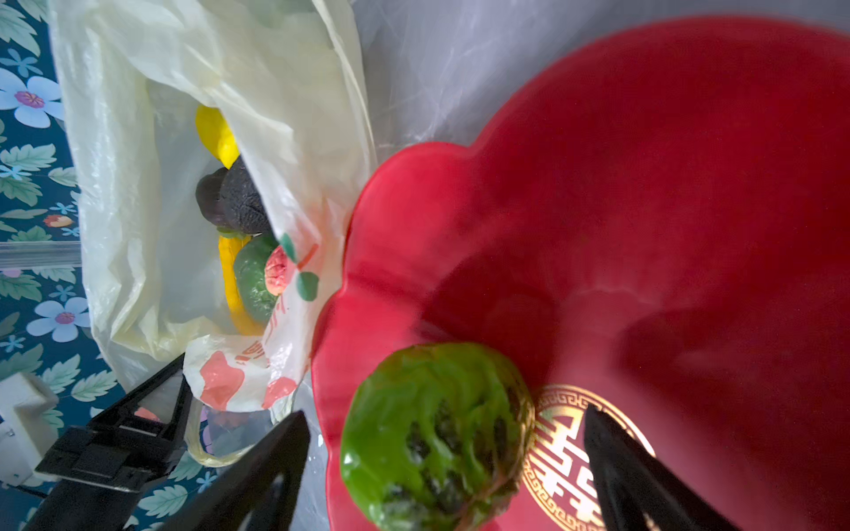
Ignoring sideways offset, the orange-red lettering @ (251, 353) is ahead of the fingertips along the tool axis by 111 mm.
To point right at the red dish @ (667, 206), I need to shift 63 mm right and 62 mm up.
Seen from the hand camera, aiming at the gold emblem @ (559, 454) calls for a shift down.
The red dish @ (667, 206) lies ahead of the gripper tips, along the gripper axis, by 18 mm.
In camera coordinates, the gold emblem @ (559, 454) has a depth of 127 mm.
Straight-line range from the fingertips to the plastic bag @ (138, 206): 280 mm.
